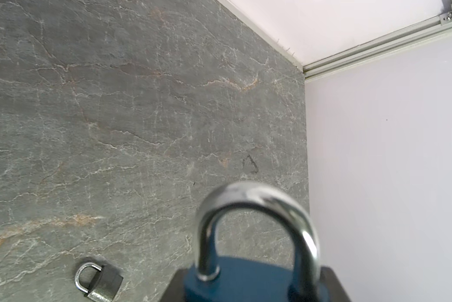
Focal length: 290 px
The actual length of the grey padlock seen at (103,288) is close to 2in.
